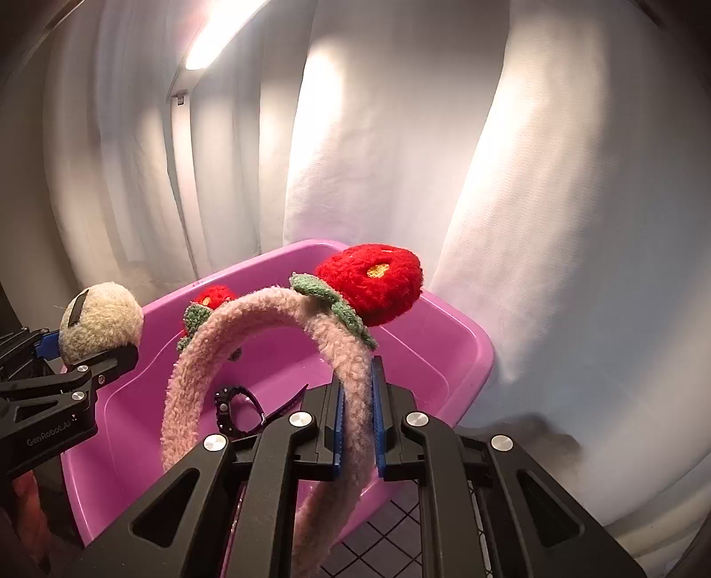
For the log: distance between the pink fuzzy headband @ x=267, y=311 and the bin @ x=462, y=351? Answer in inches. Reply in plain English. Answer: About 6.8 inches.
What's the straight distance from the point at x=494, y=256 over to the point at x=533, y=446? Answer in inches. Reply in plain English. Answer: It's about 11.0 inches.
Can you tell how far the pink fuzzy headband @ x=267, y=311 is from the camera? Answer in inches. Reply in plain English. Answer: 4.9 inches or so.
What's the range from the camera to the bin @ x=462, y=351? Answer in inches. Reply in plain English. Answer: Looks like 8.8 inches.
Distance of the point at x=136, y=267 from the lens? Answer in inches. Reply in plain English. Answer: Around 15.6 inches.
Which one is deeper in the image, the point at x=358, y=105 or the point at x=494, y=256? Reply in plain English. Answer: The point at x=358, y=105 is more distant.
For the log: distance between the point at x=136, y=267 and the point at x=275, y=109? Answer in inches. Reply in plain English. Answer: Looks like 15.2 inches.
